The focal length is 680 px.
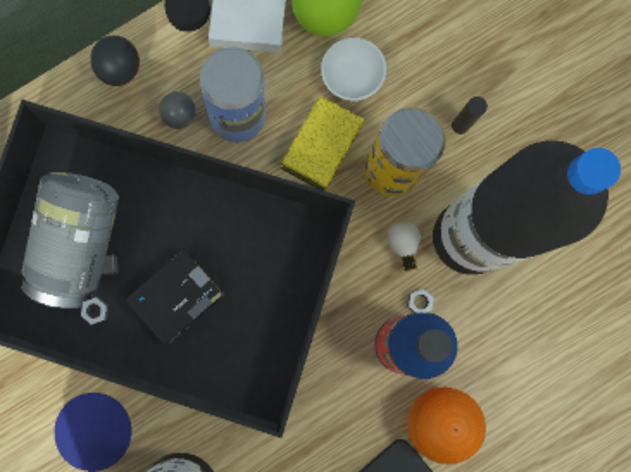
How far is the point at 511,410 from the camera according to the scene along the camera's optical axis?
30.81 inches

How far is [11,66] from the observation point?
1155mm

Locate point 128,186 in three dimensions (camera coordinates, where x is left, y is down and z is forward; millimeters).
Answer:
(221, -58, 792)

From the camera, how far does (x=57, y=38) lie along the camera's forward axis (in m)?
1.170

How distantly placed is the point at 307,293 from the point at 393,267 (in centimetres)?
10.4

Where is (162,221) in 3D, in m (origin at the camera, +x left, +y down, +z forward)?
(0.179, -0.017, 0.789)

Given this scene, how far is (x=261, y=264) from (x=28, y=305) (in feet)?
0.907

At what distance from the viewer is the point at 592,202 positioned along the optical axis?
535 millimetres

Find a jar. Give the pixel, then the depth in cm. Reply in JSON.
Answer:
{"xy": [68, 240], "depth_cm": 67.6}

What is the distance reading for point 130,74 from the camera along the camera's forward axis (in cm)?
78.1

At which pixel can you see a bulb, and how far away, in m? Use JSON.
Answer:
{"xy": [404, 243], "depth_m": 0.770}

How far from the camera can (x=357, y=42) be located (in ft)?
2.686

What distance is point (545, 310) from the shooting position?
803mm

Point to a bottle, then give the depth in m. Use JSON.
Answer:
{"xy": [416, 345], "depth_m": 0.645}

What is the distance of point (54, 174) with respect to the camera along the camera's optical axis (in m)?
0.701
